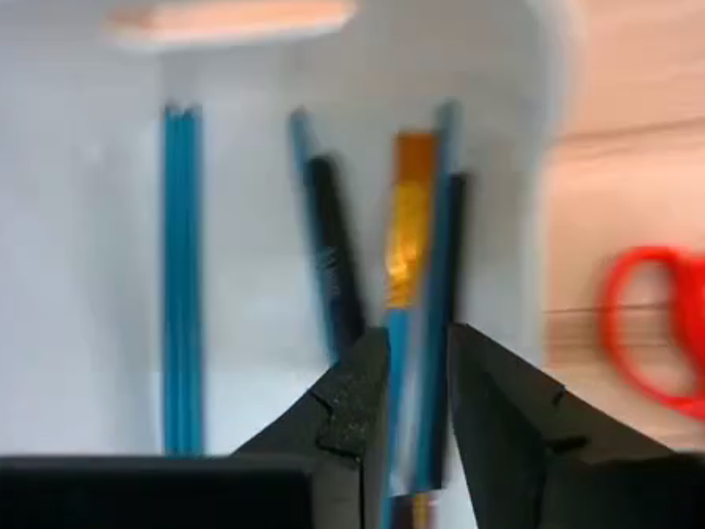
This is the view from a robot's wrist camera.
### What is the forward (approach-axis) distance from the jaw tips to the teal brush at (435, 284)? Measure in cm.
Around 5.9 cm to go.

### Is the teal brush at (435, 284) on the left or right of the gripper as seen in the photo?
Right!

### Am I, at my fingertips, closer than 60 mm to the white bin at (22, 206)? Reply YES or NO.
NO

